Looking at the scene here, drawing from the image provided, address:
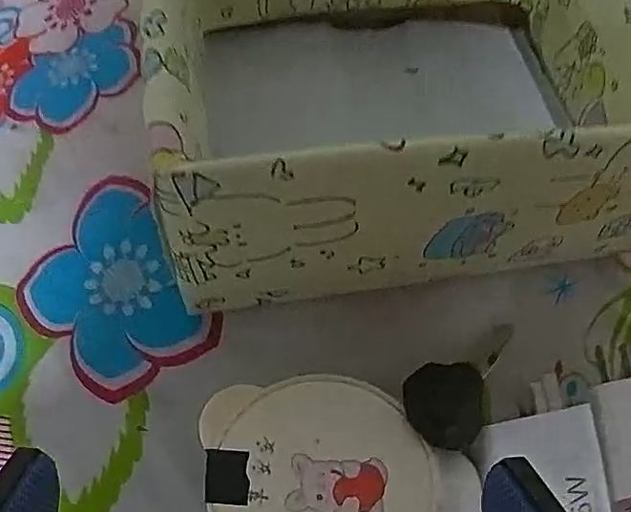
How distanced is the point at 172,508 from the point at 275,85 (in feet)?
0.63

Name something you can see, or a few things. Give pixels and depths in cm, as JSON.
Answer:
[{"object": "cream bear-shaped round case", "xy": [319, 488], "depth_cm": 17.4}, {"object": "black car key", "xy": [443, 402], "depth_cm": 19.1}]

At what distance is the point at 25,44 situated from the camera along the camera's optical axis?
288 mm

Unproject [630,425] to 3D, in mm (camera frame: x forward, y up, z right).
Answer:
(198, -63, 124)

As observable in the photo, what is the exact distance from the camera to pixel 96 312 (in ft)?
0.74

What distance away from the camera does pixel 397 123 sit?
267 millimetres

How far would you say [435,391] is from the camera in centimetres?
19.4

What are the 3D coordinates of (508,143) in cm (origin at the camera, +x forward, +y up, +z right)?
(14.9, 3.0, 5.2)

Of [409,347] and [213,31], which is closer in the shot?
[409,347]

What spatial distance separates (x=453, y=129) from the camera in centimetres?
26.9

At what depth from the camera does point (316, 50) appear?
281 millimetres

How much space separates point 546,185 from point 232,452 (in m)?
0.13

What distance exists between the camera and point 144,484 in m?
0.20

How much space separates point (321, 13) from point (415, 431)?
206 mm

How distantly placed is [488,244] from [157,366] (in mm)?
131

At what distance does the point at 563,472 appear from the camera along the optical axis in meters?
0.18

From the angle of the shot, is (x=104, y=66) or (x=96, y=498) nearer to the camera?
(x=96, y=498)

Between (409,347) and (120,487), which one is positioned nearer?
(120,487)
